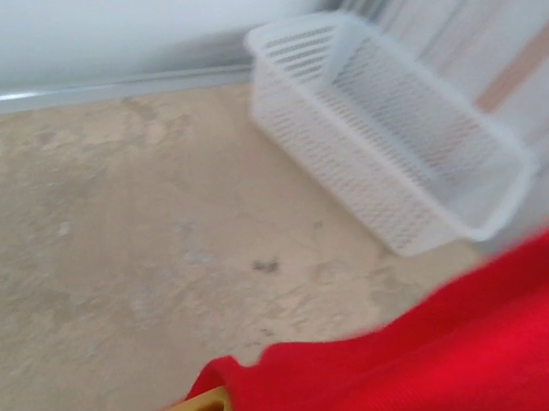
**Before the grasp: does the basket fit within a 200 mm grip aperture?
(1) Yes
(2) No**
2

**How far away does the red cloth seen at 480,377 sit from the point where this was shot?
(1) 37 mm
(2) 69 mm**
2

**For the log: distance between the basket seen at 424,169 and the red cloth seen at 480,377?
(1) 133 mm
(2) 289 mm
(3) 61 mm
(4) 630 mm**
4

